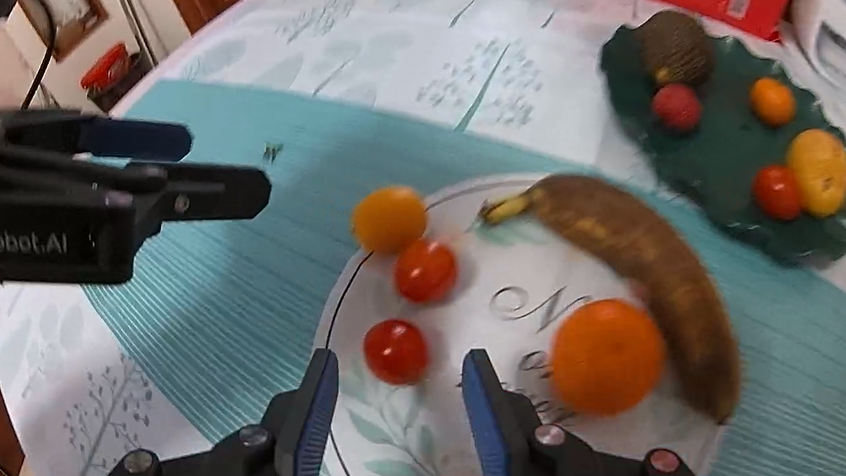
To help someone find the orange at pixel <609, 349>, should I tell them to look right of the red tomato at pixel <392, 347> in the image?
yes

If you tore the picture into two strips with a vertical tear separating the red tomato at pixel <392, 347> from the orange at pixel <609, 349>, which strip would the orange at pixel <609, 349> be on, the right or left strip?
right

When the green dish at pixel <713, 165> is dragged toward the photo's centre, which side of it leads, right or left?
left

